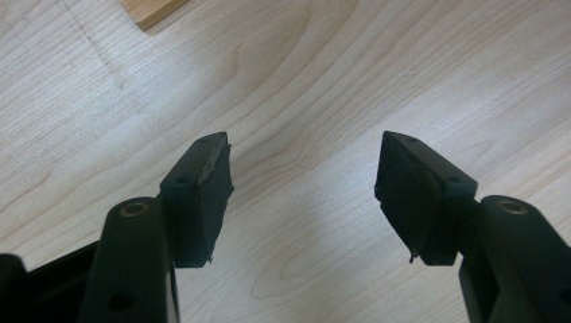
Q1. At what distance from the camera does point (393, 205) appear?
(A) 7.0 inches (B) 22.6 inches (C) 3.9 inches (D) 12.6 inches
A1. C

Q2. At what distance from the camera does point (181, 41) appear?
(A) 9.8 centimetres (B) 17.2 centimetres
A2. B

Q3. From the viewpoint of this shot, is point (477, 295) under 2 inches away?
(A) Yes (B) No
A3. B

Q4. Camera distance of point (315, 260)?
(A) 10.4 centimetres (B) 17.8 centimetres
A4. B

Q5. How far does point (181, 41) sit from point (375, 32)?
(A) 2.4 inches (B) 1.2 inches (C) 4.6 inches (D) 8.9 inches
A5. C

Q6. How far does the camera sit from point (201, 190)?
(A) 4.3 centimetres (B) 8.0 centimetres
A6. B

